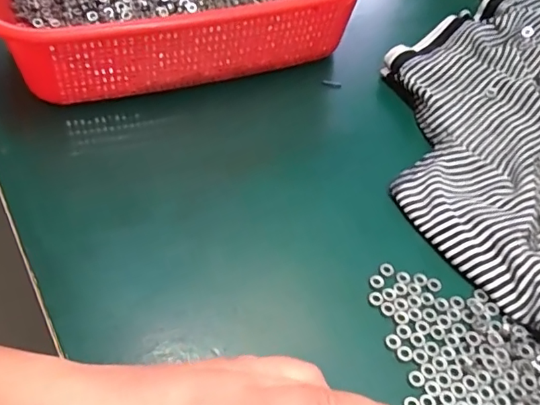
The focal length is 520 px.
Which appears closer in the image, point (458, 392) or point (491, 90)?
point (458, 392)

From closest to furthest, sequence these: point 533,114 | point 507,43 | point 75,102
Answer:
point 75,102
point 533,114
point 507,43

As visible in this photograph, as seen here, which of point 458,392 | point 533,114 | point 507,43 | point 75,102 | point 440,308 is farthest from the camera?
point 507,43

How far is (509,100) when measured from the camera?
410 mm

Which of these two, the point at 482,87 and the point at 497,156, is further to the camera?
the point at 482,87

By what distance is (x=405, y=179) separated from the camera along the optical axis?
341 mm

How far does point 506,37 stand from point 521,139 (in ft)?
0.379

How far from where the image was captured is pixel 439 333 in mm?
283

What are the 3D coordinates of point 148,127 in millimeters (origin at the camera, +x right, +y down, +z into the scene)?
(-91, -55, 376)

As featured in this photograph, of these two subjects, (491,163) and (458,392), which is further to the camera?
(491,163)

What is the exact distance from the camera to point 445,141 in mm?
369

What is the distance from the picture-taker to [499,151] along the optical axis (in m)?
0.370

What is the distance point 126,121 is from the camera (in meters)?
0.374

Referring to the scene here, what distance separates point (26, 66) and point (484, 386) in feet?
1.044

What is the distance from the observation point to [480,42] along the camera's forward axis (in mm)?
441

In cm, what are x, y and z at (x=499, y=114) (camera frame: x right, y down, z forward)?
(16.6, -6.5, 39.8)

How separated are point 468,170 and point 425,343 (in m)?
0.131

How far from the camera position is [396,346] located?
0.276m

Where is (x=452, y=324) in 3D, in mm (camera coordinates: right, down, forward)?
(97, 66, 288)

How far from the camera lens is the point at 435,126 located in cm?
37.8

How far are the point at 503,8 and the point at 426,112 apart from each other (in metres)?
0.153

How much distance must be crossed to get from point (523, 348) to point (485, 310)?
2.6 cm

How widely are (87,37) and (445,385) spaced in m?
0.273
